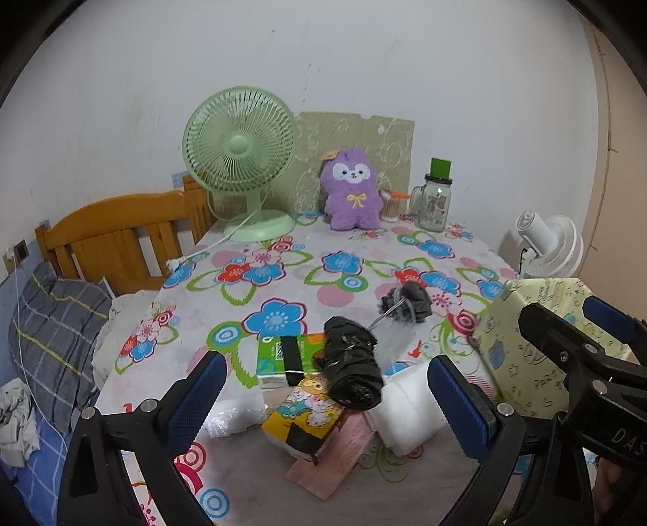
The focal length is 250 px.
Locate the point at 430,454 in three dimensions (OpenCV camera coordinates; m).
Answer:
(0.091, 0.151, 0.168)

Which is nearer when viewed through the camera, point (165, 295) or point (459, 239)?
point (165, 295)

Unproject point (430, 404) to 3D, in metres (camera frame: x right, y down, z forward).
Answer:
(0.093, 0.108, 0.191)

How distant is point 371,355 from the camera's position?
21.7cm

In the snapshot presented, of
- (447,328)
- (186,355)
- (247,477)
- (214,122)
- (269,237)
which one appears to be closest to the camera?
(247,477)

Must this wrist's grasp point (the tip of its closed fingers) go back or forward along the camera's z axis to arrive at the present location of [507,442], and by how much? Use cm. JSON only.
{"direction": "back", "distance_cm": 8.4}

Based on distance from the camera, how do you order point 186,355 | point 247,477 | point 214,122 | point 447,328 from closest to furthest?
1. point 247,477
2. point 186,355
3. point 447,328
4. point 214,122

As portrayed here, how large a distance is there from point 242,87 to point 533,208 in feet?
3.468

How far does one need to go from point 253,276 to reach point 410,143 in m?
0.559

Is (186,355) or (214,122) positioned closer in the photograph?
(186,355)

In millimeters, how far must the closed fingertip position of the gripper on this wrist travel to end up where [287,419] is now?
86

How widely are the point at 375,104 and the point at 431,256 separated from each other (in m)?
0.431

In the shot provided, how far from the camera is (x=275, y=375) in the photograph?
222 mm

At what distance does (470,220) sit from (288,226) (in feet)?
1.996

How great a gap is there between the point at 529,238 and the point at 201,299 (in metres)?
0.918

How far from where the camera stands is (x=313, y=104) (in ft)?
1.714

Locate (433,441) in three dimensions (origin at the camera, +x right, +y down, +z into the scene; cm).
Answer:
(9.8, 14.4, 17.8)

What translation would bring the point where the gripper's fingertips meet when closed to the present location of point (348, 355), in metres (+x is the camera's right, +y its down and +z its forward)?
(0.019, 0.027, 0.074)

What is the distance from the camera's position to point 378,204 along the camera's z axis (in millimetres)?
571

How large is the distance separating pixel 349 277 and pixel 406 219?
0.362 metres

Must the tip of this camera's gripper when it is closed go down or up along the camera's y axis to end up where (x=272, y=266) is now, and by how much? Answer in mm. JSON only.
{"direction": "up", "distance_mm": 64}

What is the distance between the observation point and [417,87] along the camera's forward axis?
1.631 ft

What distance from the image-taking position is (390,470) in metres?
0.159

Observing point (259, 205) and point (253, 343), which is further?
point (259, 205)

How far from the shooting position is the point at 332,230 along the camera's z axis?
57.0cm

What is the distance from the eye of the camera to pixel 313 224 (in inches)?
23.89

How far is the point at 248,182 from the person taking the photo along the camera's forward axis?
0.434 meters
